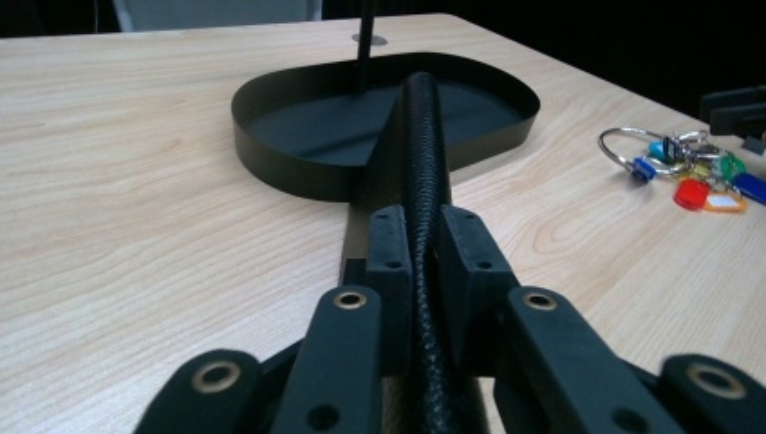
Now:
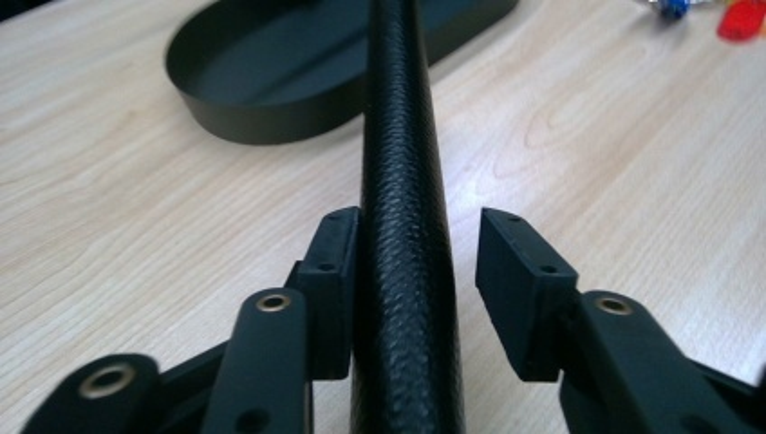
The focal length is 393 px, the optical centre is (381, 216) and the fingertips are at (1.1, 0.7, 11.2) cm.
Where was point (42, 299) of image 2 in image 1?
[55, 290]
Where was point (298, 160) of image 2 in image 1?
[335, 217]
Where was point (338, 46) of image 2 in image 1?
[372, 134]
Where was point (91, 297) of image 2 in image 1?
[110, 299]
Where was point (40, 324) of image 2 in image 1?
[47, 316]
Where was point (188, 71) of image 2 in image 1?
[242, 118]
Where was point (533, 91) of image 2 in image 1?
[539, 208]
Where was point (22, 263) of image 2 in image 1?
[39, 250]
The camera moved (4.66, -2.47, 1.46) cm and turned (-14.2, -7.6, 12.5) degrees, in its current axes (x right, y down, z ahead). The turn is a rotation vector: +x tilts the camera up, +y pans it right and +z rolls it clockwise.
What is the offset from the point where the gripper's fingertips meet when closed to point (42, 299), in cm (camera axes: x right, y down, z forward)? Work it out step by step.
In image 1: (55, 290)
Lens distortion: small
Without the rotation = (55, 290) rotated by (14.2, 7.6, -12.5) degrees = (153, 245)
Parallax in x = 153 - 42 = 111 px
Pixels from centre = 153 - 381 = -228 px
Depth = (focal length * move right - pixels from centre * move ahead) / parallax = (393 * 4.66 - (-228) * 1.46) / 111 = (1831.38 - (-332.88)) / 111 = 2164.26 / 111 = 19.5 cm
Right of the camera ≈ -17.0 cm
Down from the camera ≈ 4.2 cm
From the fingertips = (right, down, depth) - fingertips = (-17.0, 4.2, 19.5) - (1.1, 0.7, 11.2) = (-18.1, 3.5, 8.3) cm
Between the fingers? no
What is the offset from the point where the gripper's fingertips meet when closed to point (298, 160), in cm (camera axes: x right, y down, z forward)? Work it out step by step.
In image 1: (335, 217)
Lens distortion: small
Without the rotation = (335, 217) rotated by (14.2, 7.6, -12.5) degrees = (377, 123)
Parallax in x = 377 - 298 = 79 px
Pixels from centre = 377 - 381 = -4 px
Depth = (focal length * move right - pixels from centre * move ahead) / parallax = (393 * 4.66 - (-4) * 1.46) / 79 = (1831.38 - (-5.84)) / 79 = 1837.22 / 79 = 23.3 cm
Right of the camera = (x - centre x) * depth / focal length = (298 - 381) * 23.3 / 393 = -4.9 cm
Down from the camera = (y - centre y) * depth / focal length = (160 - 216) * 23.3 / 393 = -3.3 cm
From the fingertips = (right, down, depth) - fingertips = (-4.9, -3.3, 23.3) - (1.1, 0.7, 11.2) = (-6.0, -4.0, 12.1) cm
Between the fingers? no
